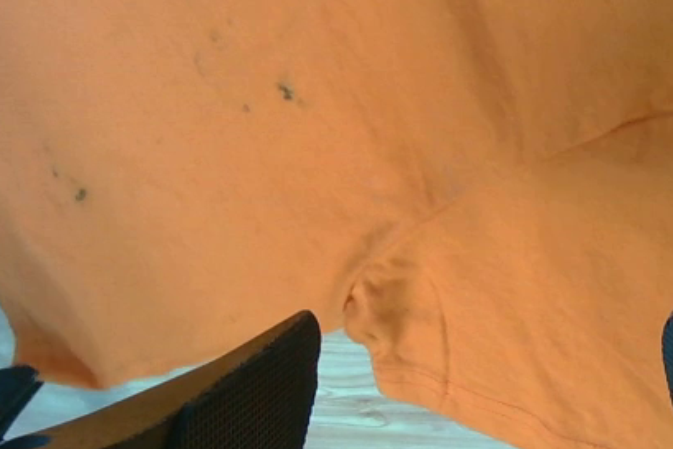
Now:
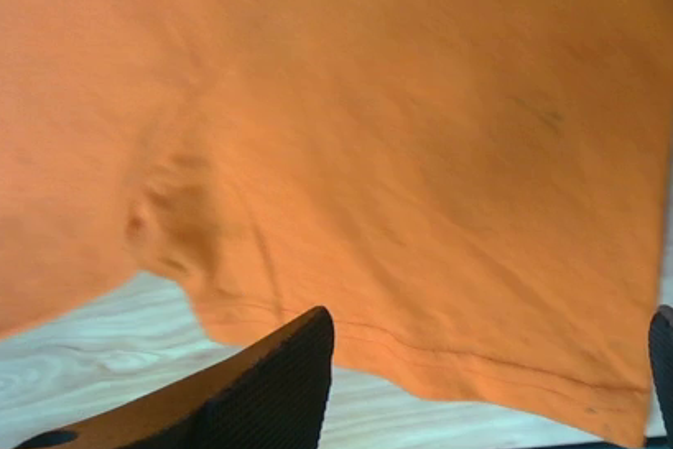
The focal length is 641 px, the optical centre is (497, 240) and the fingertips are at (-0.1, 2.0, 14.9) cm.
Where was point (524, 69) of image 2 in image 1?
out of view
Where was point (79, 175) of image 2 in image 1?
[308, 254]
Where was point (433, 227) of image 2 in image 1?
[596, 349]
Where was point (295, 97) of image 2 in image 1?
[503, 237]
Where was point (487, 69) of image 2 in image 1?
[670, 250]
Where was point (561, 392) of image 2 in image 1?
out of view
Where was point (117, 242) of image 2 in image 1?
[325, 307]
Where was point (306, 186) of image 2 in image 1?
[494, 298]
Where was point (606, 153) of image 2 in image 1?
out of view
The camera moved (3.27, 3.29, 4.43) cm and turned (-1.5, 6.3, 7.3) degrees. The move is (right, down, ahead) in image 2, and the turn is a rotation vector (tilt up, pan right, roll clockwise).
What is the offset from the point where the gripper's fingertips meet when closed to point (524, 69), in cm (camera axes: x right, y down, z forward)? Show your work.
In image 1: out of view, so can't triangulate
Depth by eye ≈ 14.9 cm
Right of the camera = (x - centre x) · depth / focal length = (524 - 497) · 14.9 / 641 = 0.6 cm
Down from the camera = (y - centre y) · depth / focal length = (69 - 240) · 14.9 / 641 = -4.0 cm
Offset = (right, down, depth) - fingertips = (0.6, -4.0, 14.9) - (-0.1, 2.0, 14.9) = (0.7, -6.0, 0.0) cm
Between the fingers? no
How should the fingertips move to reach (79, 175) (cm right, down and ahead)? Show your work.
In image 1: (308, 254)
Lens distortion: small
Corrected for the turn = (308, 254) rotated by (1.5, -6.3, -7.3) degrees = (231, 267)
Disparity in x = 231 - 79 = 152 px
Pixels from centre = 231 - 497 = -266 px
Depth = (focal length · move right - pixels from centre · move ahead) / disparity = (641 · 3.27 - (-266) · 4.43) / 152 = (2096.07 - (-1178.38)) / 152 = 3274.45 / 152 = 21.5 cm
Right of the camera ≈ -14.2 cm
Down from the camera ≈ -2.2 cm
Offset = (right, down, depth) - fingertips = (-14.2, -2.2, 21.5) - (-0.1, 2.0, 14.9) = (-14.1, -4.2, 6.6) cm
Between the fingers? no
